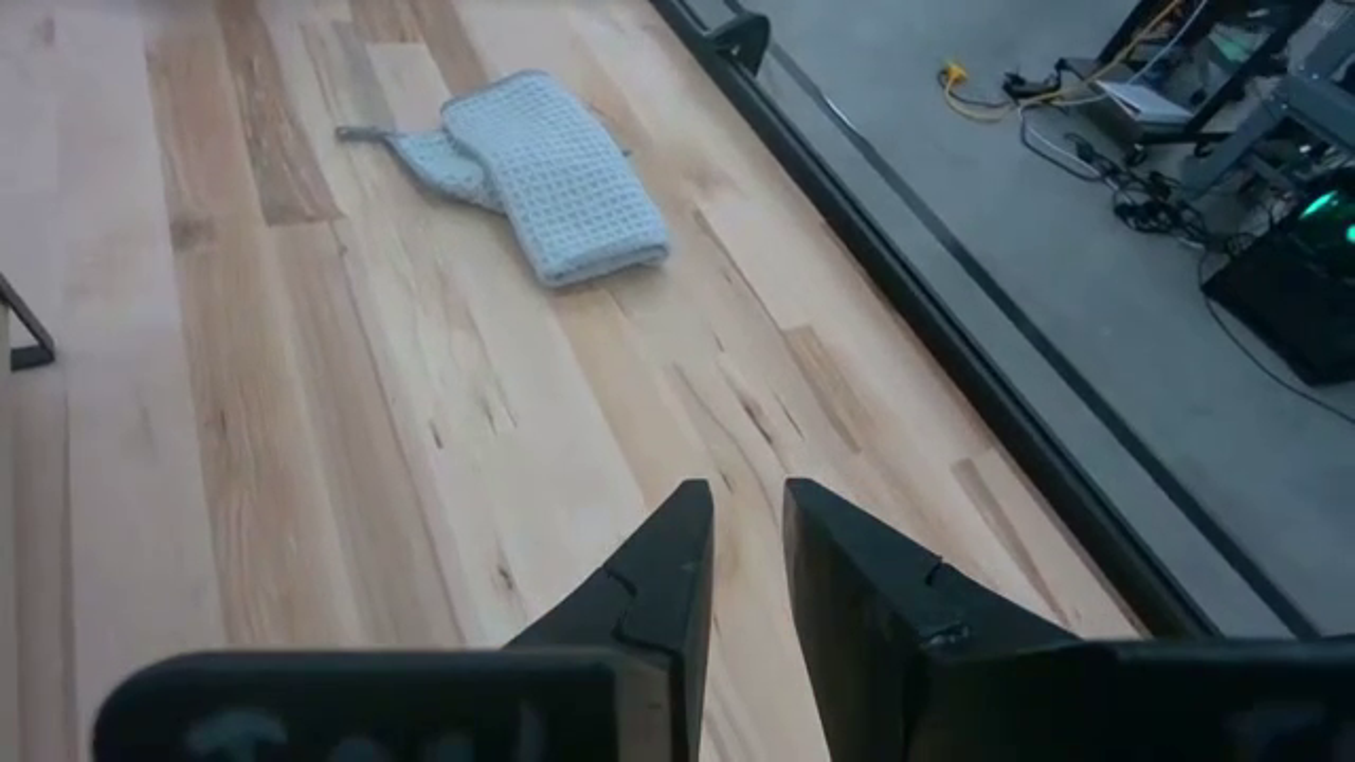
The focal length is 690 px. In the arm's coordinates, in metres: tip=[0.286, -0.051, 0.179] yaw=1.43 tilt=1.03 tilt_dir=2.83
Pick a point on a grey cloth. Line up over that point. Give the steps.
Grey cloth: pixel (524, 157)
Going straight down, the gripper lands at: (565, 739)
Offset right in the image ≈ -0.061 m
Offset up in the image ≈ 0.309 m
Image right, in the arm's axes = (cos(yaw), sin(yaw)) = (cos(1.43), sin(1.43)) = (0.140, 0.990)
Image up, in the arm's axes = (-sin(yaw), cos(yaw)) = (-0.990, 0.140)
Move = offset right × image right + offset up × image up = -0.061 × (0.140, 0.990) + 0.309 × (-0.990, 0.140) = (-0.314, -0.017) m
Target = tip + move = (0.286, -0.051) + (-0.314, -0.017) = (-0.028, -0.068) m
Distance to move = √((-0.314)² + (-0.017)²) = 0.314 m
Lined up before moving (within 0.02 m)? 0.314 ≥ 0.02, so no
